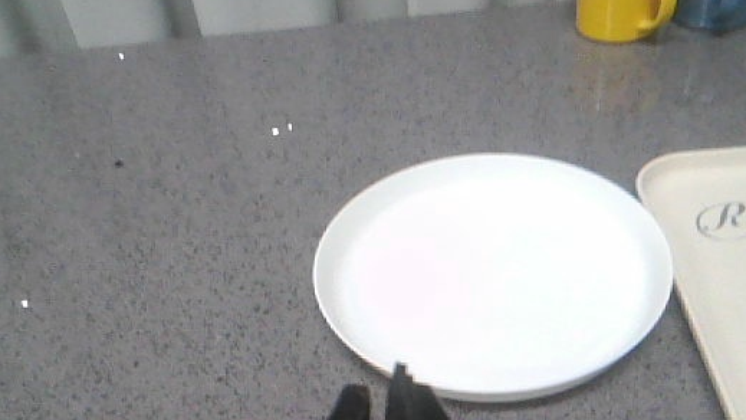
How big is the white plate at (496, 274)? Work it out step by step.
Physical size ≈ 18.0 cm
Edges: (314, 277), (671, 277)
Apparent size = 671 - 314 = 357 px
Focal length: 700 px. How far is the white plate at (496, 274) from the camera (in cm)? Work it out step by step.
Depth = focal length * physical size / apparent size = 700 * 18.0 / 357 = 35.3 cm
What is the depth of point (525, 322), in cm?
36.0
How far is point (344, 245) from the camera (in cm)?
40.2
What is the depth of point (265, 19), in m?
0.657
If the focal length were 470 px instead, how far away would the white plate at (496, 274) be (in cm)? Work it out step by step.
Depth = focal length * physical size / apparent size = 470 * 18.0 / 357 = 23.7 cm
